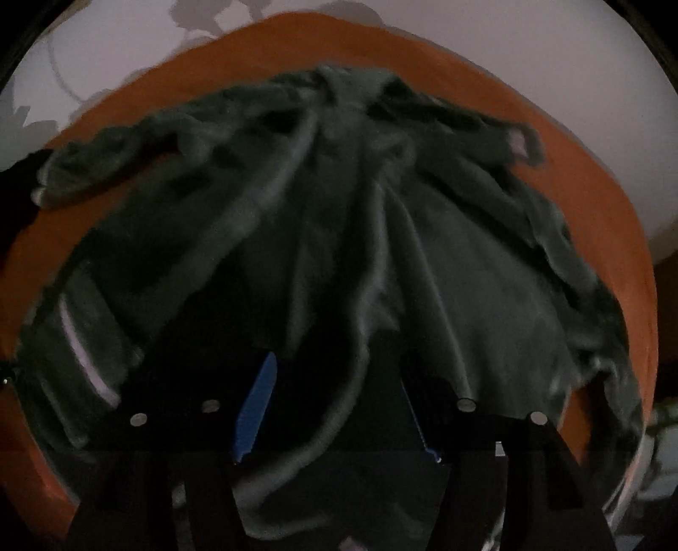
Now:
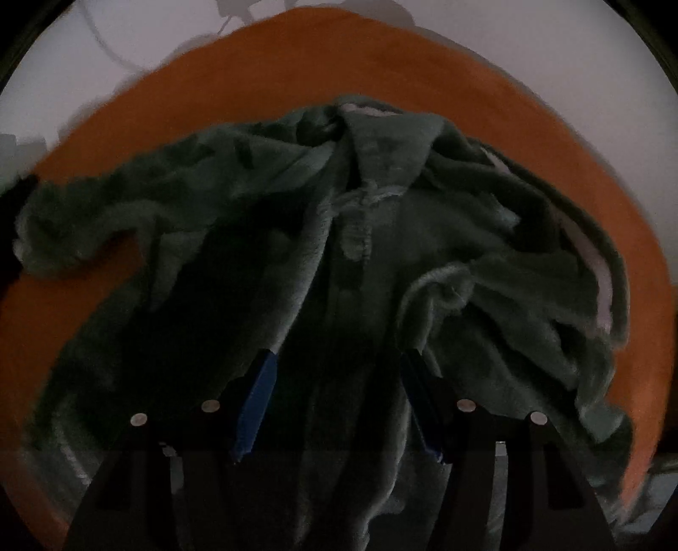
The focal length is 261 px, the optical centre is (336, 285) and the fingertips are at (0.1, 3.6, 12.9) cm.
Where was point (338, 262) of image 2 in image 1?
[325, 140]
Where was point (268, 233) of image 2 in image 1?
[274, 129]
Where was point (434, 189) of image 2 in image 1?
[389, 118]
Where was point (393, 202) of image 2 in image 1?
[357, 112]
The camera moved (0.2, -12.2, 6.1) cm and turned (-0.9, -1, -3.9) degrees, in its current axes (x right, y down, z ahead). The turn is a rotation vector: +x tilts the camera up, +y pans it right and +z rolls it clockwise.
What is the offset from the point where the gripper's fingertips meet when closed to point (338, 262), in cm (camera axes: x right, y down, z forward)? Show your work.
In image 1: (325, 140)
Lens distortion: too large to triangulate
Depth ≈ 14.8 cm
Right of the camera = (x − centre x) × depth ÷ focal length = (338 − 336) × 14.8 ÷ 261 = 0.1 cm
Down from the camera = (y − centre y) × depth ÷ focal length = (262 − 285) × 14.8 ÷ 261 = -1.3 cm
Offset = (right, down, depth) − fingertips = (0.1, -1.3, 14.8) − (0.1, 3.6, 12.9) = (0.0, -4.9, 1.9) cm
Between the fingers? no
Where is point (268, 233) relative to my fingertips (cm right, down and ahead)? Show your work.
In image 1: (274, 129)
Lens distortion: too large to triangulate
Depth ≈ 15.8 cm
Right of the camera ≈ -4.3 cm
Down from the camera ≈ -3.3 cm
Offset = (right, down, depth) − fingertips = (-4.3, -3.3, 15.8) − (0.1, 3.6, 12.9) = (-4.4, -6.9, 2.9) cm
Between the fingers? no
